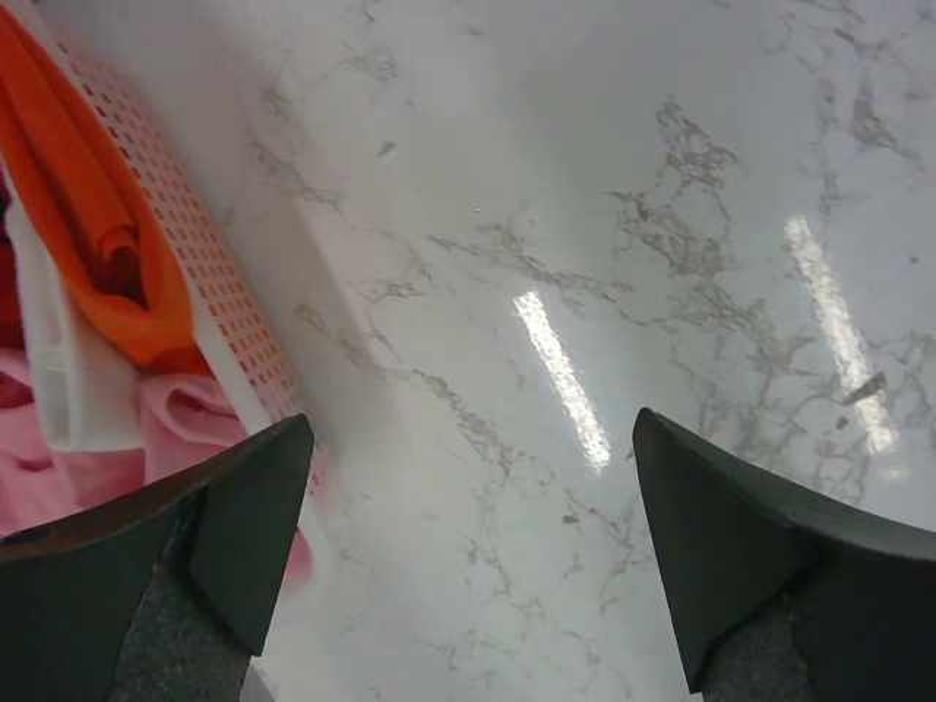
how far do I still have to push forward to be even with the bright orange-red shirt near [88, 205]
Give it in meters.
around 0.086 meters
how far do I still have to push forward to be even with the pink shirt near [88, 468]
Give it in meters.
around 0.042 meters
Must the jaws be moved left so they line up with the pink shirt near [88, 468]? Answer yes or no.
yes
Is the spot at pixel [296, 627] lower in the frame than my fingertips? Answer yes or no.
yes
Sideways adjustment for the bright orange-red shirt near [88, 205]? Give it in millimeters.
left by 134 millimeters
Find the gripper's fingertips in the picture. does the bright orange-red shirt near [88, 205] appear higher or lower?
higher
